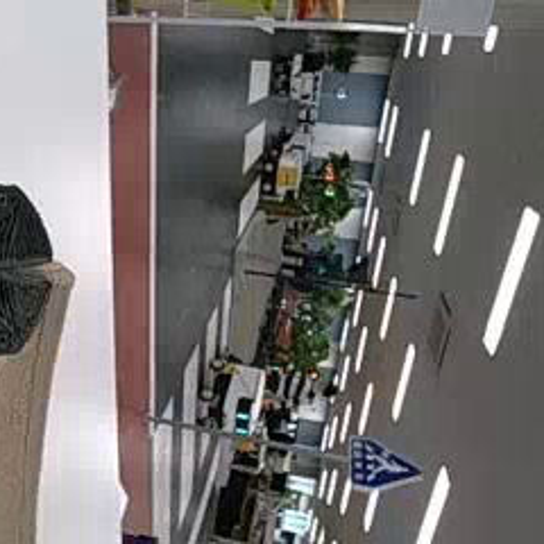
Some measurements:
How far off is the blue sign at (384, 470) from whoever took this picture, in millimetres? About 3339 millimetres
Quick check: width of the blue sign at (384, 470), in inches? About 17.1 inches
